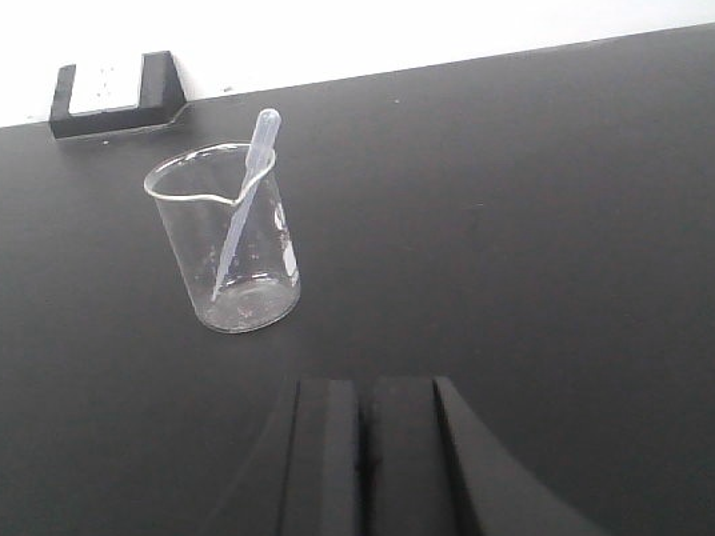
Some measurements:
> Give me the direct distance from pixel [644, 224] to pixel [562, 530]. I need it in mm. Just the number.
379
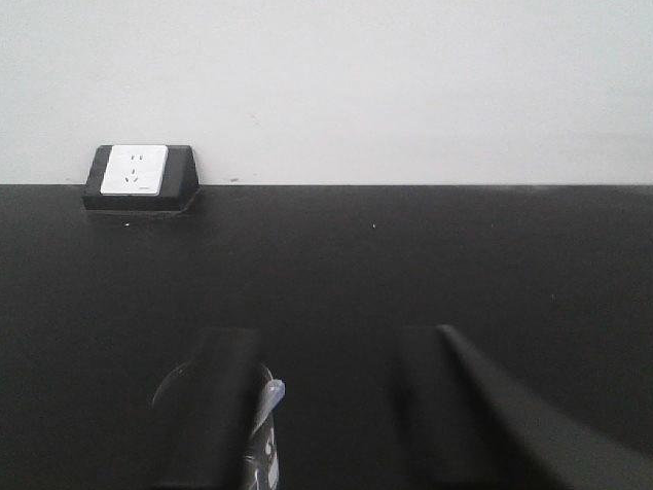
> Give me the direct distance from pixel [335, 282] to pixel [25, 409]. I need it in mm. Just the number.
316
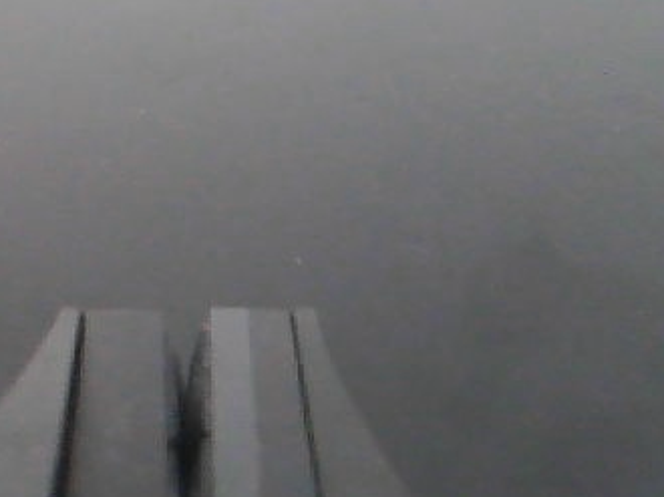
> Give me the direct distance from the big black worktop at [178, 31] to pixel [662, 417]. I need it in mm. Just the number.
255
